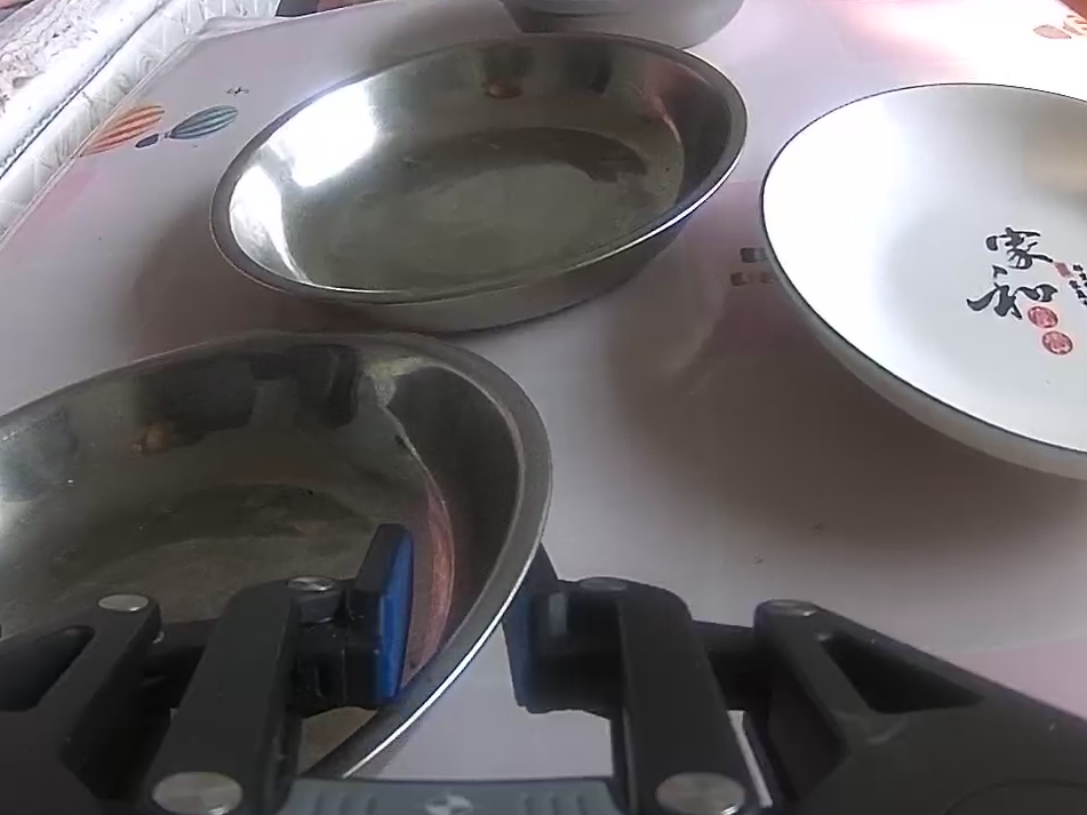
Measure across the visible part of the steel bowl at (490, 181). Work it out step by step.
Physical size: about 18.3 cm
Edges: (221, 250), (745, 119)
Apparent size = sqrt((745 - 221)^2 + (250 - 119)^2) = 540 px
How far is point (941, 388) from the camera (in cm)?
20.3
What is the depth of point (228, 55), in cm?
57.2
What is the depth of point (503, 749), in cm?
16.7
